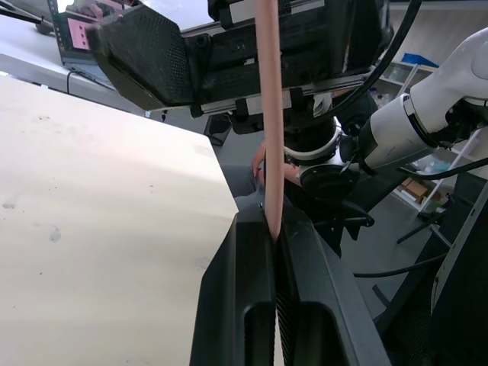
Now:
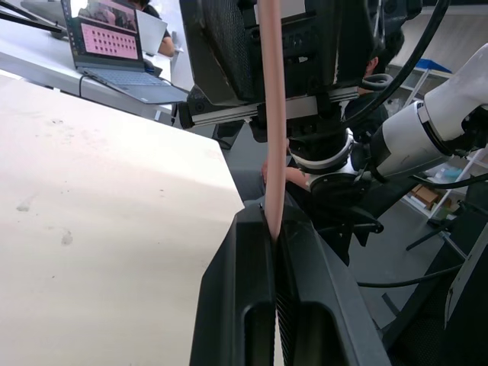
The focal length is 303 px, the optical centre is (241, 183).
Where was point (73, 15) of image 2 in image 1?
[60, 10]
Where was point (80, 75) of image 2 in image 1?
[67, 72]
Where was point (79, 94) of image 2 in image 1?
[67, 91]
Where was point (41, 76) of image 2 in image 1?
[28, 72]
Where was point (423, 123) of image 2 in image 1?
[409, 116]
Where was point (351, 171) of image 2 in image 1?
[340, 162]
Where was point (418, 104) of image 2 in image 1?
[405, 97]
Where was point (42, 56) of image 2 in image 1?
[27, 51]
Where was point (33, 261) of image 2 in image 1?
[21, 258]
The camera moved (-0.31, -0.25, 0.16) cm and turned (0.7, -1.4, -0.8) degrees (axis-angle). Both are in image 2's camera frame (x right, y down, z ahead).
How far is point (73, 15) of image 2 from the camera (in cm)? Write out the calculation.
Same point in image 1: (60, 10)
Lens distortion: small
Without the rotation = (60, 10) rotated by (-0.7, 1.4, 0.8) degrees = (73, 15)
Parallax in x = 73 - 73 = 0 px, too small to triangulate
Depth ≈ 78.8 cm
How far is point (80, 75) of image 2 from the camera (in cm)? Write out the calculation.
Same point in image 1: (67, 72)
Lens distortion: small
Without the rotation = (67, 72) rotated by (-0.7, 1.4, 0.8) degrees = (79, 75)
Parallax in x = 79 - 80 = -1 px, too small to triangulate
Depth ≈ 76.7 cm
